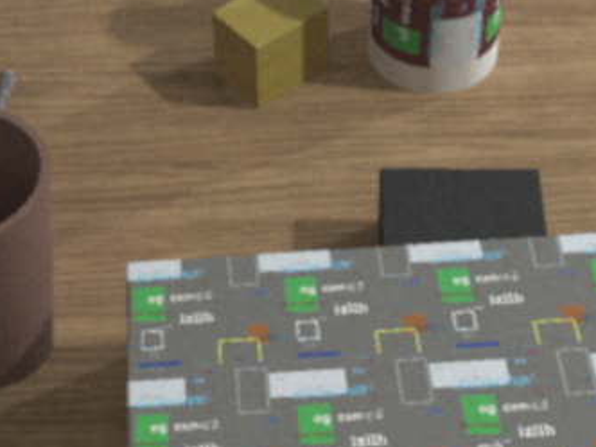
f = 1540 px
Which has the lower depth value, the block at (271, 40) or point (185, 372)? point (185, 372)
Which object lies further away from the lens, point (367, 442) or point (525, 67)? point (525, 67)
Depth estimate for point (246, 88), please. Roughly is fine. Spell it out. sixty-eight centimetres
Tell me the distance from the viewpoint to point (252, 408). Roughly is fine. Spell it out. fifty-one centimetres
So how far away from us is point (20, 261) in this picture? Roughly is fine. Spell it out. fifty-three centimetres
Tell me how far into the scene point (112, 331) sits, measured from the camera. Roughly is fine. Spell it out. sixty centimetres
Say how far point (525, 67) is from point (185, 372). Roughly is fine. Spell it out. twenty-five centimetres
